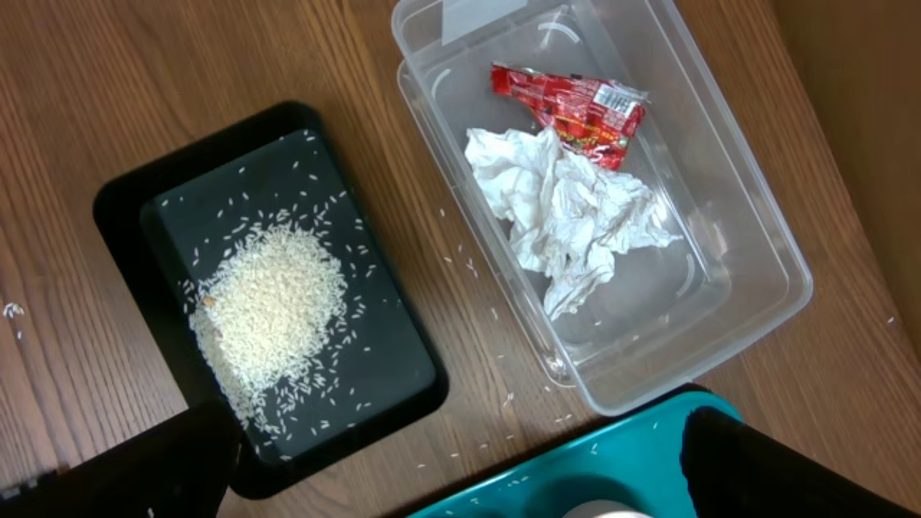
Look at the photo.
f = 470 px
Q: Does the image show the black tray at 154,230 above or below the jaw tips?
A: Above.
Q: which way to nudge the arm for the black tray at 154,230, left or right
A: Left.
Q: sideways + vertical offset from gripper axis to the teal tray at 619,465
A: Right by 14cm; down by 28cm.
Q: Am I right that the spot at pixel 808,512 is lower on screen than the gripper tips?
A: Yes.
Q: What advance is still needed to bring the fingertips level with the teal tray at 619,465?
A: Approx. 22cm.
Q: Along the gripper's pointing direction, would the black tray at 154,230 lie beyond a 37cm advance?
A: No.
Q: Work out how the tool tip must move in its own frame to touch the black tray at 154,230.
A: Left by 26cm; down by 8cm; forward by 29cm.
